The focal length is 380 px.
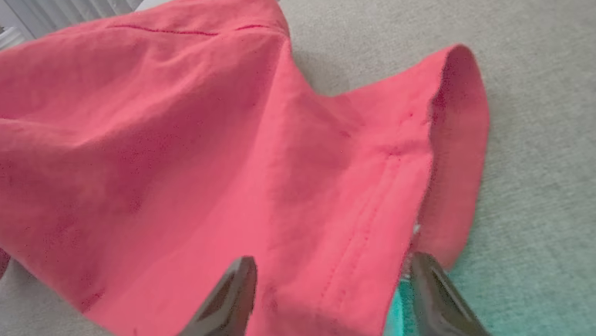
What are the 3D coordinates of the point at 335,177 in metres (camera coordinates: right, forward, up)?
(0.013, 0.134, -0.003)

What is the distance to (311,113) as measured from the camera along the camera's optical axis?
0.145m

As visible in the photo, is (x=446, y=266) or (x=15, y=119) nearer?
(x=446, y=266)

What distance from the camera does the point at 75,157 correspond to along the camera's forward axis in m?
0.156

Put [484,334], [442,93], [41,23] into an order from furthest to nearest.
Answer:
[41,23]
[442,93]
[484,334]

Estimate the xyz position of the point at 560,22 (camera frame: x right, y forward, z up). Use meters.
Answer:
(0.114, 0.168, 0.064)

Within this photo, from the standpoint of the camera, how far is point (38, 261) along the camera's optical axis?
15.7 centimetres

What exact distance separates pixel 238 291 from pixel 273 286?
0.062ft

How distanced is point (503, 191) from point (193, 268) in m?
0.113

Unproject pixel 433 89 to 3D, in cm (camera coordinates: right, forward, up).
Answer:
(4.7, 13.6, 2.7)

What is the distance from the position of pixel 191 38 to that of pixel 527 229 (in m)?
0.150

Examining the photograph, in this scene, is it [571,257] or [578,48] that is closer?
[571,257]

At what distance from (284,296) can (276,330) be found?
1.0 centimetres

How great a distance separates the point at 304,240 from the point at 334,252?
0.011 meters

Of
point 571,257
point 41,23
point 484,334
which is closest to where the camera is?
point 484,334

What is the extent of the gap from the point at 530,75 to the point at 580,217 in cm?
7.0

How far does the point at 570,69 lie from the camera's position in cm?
14.5

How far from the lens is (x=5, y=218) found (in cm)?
15.6

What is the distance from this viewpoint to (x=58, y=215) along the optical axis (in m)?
0.163

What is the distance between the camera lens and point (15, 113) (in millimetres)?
178

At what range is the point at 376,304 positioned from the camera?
90 mm

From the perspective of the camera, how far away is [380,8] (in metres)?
0.248

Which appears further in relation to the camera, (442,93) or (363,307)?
(442,93)
